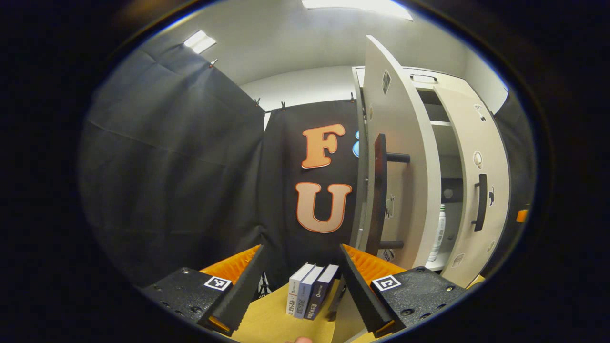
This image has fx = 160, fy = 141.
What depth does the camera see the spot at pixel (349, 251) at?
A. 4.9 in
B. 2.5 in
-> A.
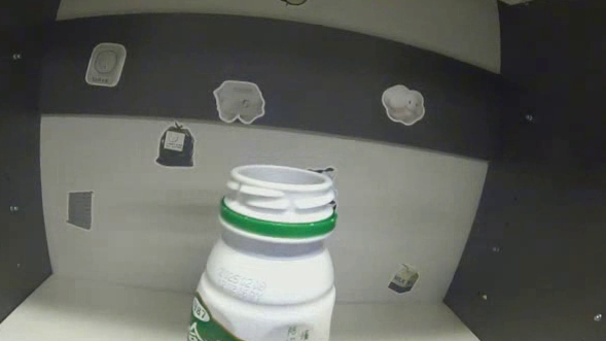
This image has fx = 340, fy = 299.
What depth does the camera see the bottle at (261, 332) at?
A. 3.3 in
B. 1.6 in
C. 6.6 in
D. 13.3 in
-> A.
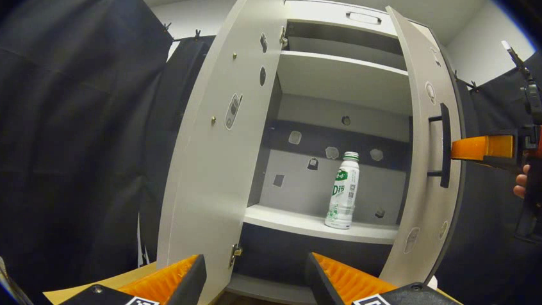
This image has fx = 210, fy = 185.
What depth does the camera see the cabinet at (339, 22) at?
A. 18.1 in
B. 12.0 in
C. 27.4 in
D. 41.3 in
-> A.
